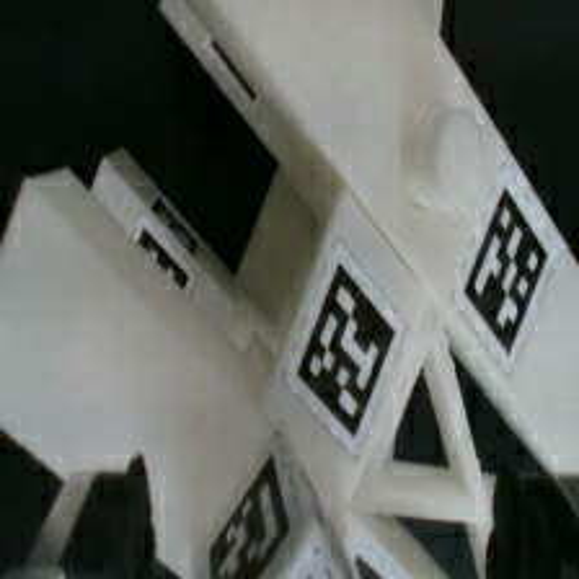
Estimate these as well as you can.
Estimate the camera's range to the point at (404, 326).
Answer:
10.9 cm.
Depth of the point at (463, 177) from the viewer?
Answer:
Maybe 9.1 cm.
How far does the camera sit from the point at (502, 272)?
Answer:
Somewhere near 11.4 cm.
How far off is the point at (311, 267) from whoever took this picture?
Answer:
Depth: 10.3 cm.
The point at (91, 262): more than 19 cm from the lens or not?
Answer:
nope
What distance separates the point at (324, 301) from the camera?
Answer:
Roughly 10.3 cm.
